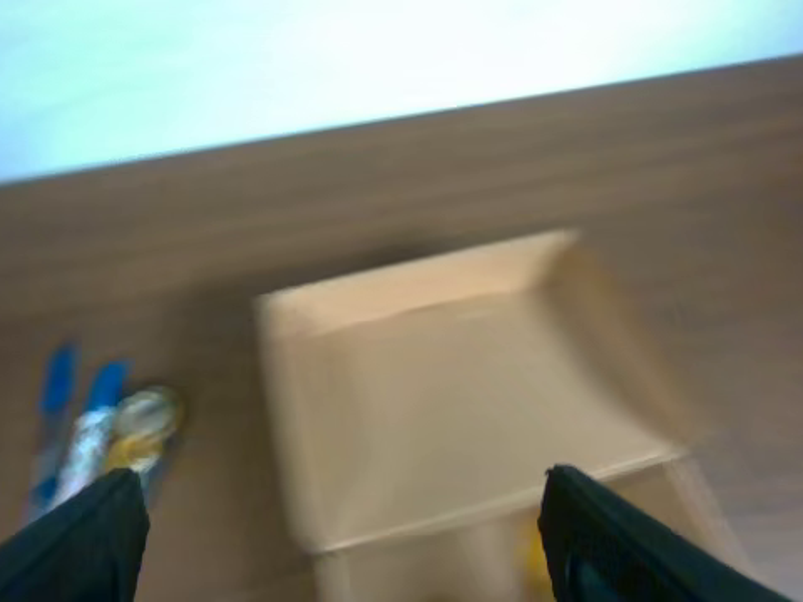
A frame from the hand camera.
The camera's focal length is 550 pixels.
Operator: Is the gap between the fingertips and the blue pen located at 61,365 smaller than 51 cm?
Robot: Yes.
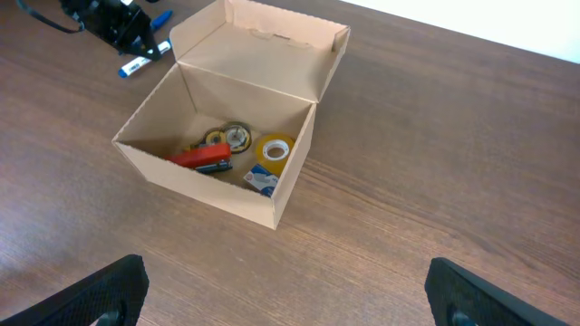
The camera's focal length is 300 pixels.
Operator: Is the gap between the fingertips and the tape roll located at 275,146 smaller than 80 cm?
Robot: Yes.
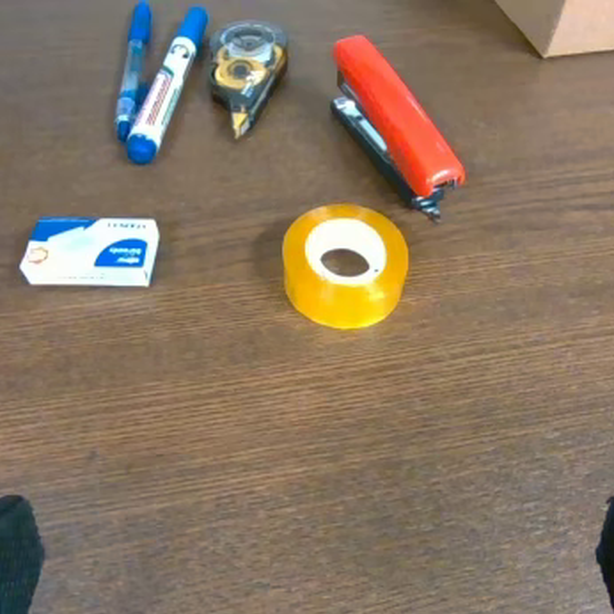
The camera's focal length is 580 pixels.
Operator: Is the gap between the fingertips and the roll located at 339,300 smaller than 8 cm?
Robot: No.
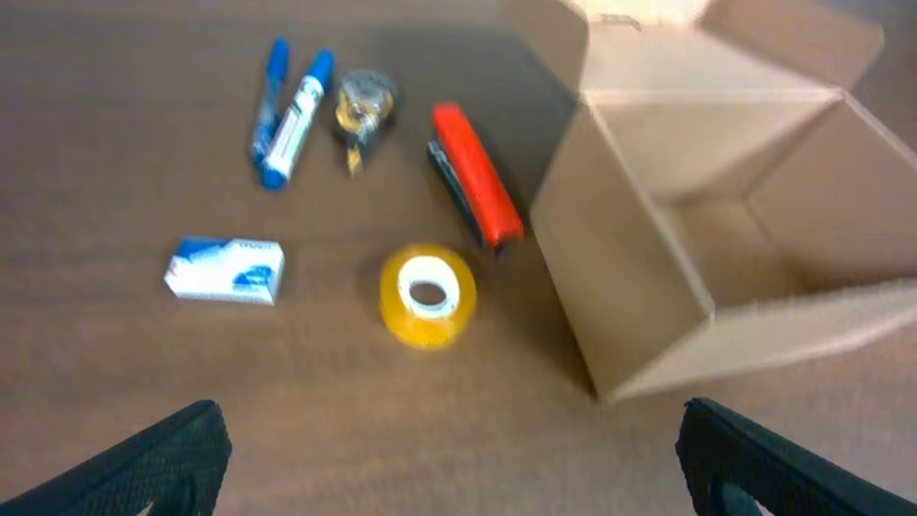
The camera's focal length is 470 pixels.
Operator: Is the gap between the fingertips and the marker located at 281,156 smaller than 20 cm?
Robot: No.
